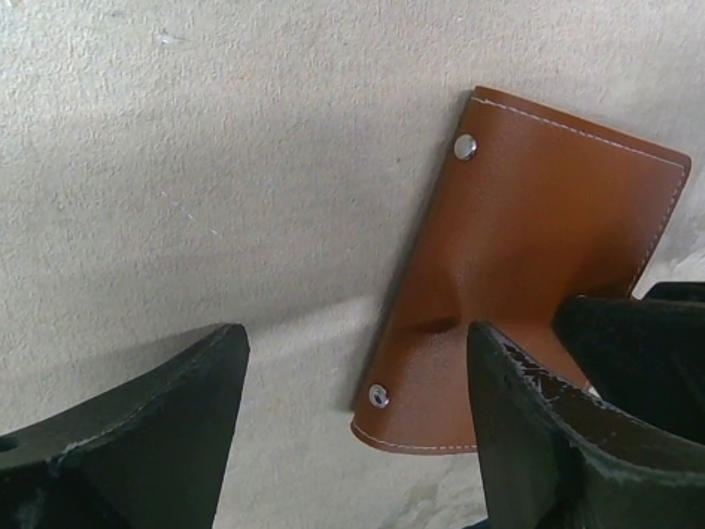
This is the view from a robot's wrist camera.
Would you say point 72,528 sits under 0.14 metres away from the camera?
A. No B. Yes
B
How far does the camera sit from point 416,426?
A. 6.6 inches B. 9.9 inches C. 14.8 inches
A
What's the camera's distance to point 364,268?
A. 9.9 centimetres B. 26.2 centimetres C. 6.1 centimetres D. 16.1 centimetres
D
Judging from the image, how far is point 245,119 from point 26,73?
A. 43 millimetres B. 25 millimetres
A
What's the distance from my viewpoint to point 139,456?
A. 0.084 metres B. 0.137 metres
A
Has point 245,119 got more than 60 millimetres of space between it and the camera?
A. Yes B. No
A
